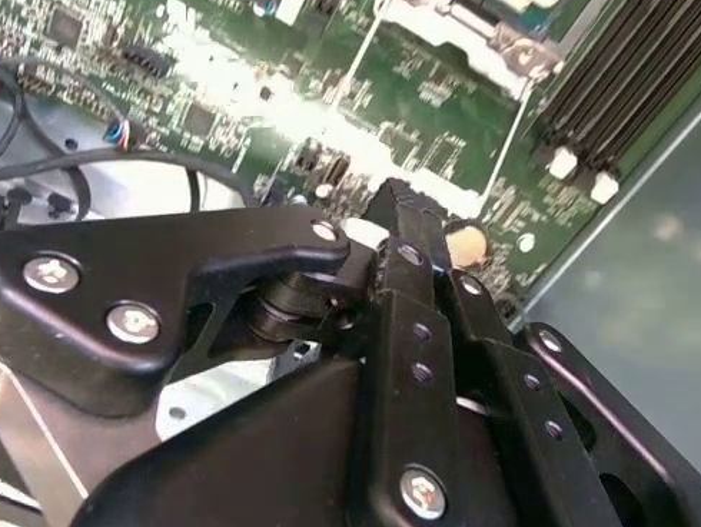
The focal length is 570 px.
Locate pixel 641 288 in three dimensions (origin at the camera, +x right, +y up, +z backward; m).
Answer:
(0.102, -0.009, -0.197)

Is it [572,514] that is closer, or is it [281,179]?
[572,514]

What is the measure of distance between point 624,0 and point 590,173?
0.062 meters

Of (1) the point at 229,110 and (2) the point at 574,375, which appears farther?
(1) the point at 229,110

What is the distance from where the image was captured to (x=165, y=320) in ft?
0.241

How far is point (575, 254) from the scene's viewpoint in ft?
0.795

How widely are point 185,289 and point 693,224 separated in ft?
0.580

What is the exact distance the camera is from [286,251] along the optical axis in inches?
4.16

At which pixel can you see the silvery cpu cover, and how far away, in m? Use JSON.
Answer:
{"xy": [469, 27], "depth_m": 0.198}

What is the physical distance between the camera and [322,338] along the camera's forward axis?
11.5 cm

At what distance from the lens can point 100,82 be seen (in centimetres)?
22.5

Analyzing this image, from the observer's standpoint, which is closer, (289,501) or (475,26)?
(289,501)

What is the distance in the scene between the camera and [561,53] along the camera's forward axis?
204 millimetres

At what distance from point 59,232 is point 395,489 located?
0.055 m

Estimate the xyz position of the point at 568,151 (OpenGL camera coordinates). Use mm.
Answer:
(83, 43, -212)

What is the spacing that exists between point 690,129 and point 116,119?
0.220m

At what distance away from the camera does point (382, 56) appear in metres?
0.212

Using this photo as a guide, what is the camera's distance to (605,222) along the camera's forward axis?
0.764 feet
